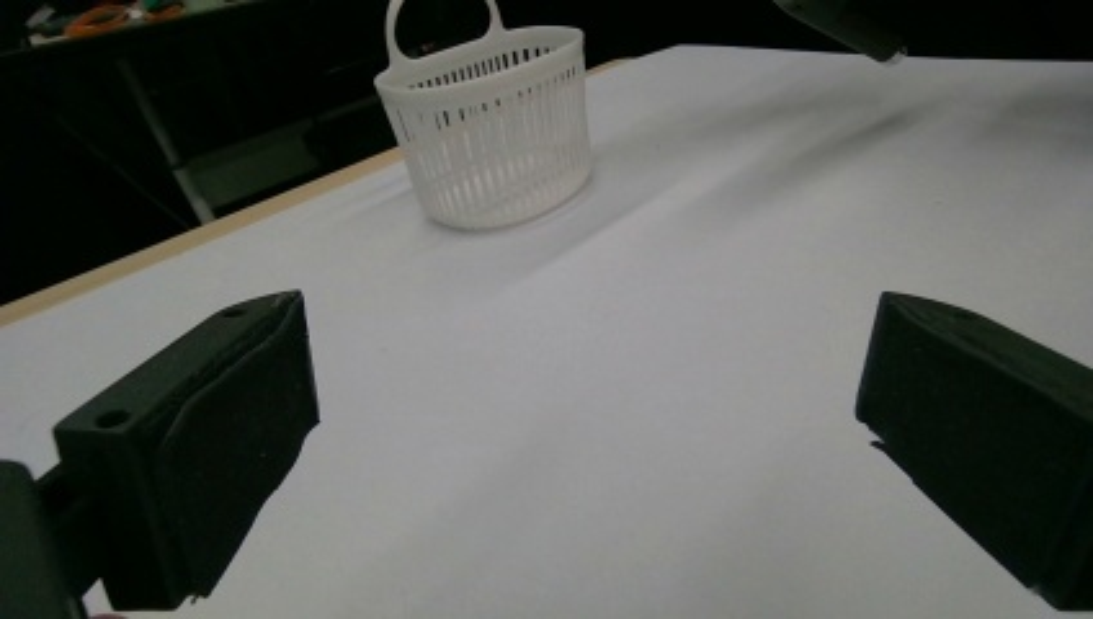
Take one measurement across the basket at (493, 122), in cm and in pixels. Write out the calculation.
True size ~ 11.9 cm
Edge pixels: (390, 118), (583, 106)
Apparent size = sqrt((583 - 390)**2 + (118 - 106)**2) = 193 px
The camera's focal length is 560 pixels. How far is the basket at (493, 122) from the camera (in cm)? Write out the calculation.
Depth = focal length * true size / apparent size = 560 * 11.9 / 193 = 34.5 cm
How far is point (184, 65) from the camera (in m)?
1.334
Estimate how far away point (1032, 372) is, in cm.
6.7
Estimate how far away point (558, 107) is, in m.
0.336
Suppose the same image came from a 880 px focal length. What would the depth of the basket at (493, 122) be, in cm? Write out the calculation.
Depth = focal length * true size / apparent size = 880 * 11.9 / 193 = 54.3 cm
